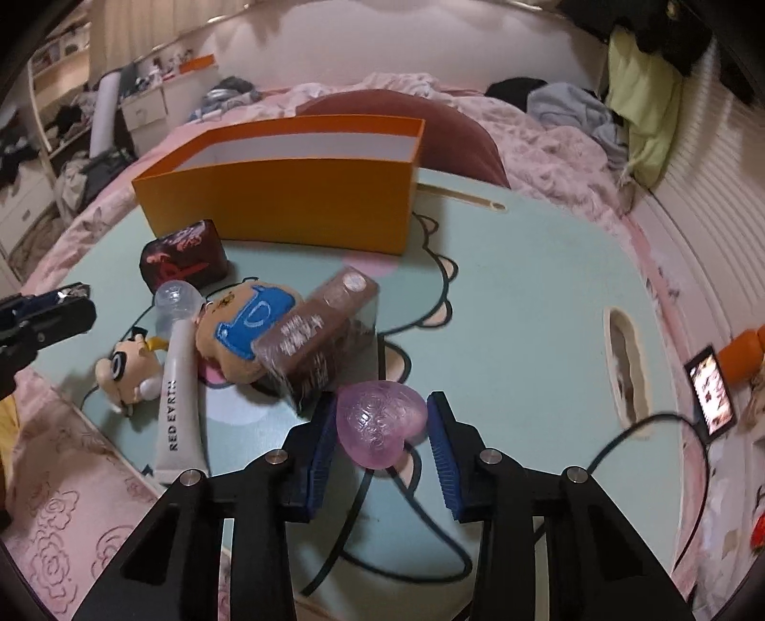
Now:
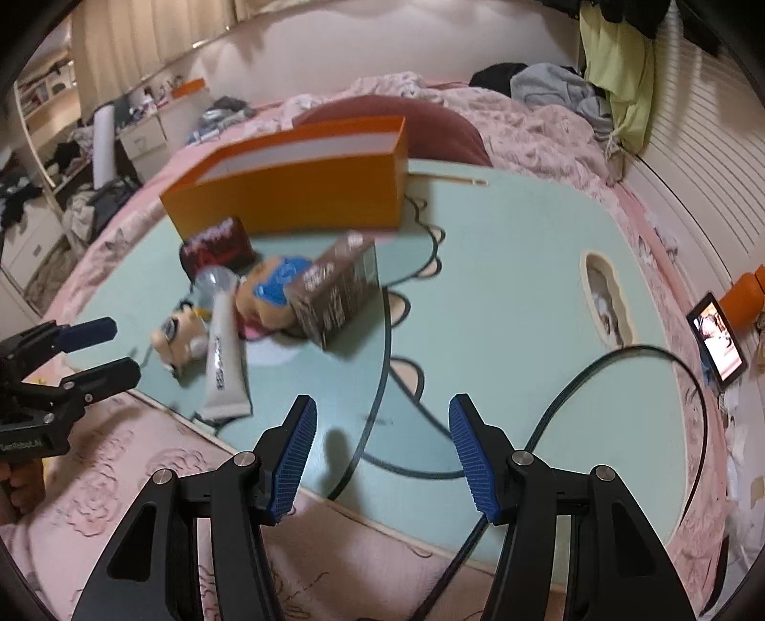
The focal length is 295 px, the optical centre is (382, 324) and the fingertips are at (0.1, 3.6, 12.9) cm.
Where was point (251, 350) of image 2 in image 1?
[212, 400]
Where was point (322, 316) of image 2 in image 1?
[299, 388]
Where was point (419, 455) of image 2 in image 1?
[408, 556]
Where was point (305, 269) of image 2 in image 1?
[283, 316]
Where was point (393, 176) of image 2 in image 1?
[407, 191]
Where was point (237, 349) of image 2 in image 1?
[194, 399]
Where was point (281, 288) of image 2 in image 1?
[249, 340]
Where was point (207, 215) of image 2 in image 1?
[185, 208]
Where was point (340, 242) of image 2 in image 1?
[333, 283]
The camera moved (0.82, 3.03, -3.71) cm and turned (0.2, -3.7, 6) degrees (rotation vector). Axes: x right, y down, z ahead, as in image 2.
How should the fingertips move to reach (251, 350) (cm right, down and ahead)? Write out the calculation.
In image 1: (212, 400)
Lens distortion: too large to triangulate
Depth by eye ≈ 16.9 cm
Right of the camera ≈ -8.1 cm
Down from the camera ≈ 1.6 cm
From the fingertips = (right, down, depth) - fingertips = (-8.1, 1.6, 16.9) - (0.1, 3.6, 12.9) = (-8.2, -2.0, 4.0) cm
Would the fingertips close on that exact spot? no
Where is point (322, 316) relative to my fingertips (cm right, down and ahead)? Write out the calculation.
In image 1: (299, 388)
Lens distortion: small
With the camera's turn undone = (299, 388) rotated by (-0.2, 3.7, -6) degrees = (326, 395)
Parallax in y = 395 - 316 = 79 px
Pixels from centre = 395 - 324 = 71 px
Depth = (focal length × move down - pixels from centre × move ahead) / parallax = (295 × 3.03 - 71 × (-3.71)) / 79 = (893.85 - (-263.41)) / 79 = 1157.26 / 79 = 14.6 cm
Right of the camera = (x - centre x) × depth / focal length = (322 - 382) × 14.6 / 295 = -3.0 cm
Down from the camera = (y - centre y) × depth / focal length = (316 - 324) × 14.6 / 295 = -0.4 cm
From the fingertips = (right, down, depth) - fingertips = (-3.0, -0.4, 14.6) - (0.1, 3.6, 12.9) = (-3.1, -4.0, 1.7) cm
Would the fingertips close on that exact spot? no
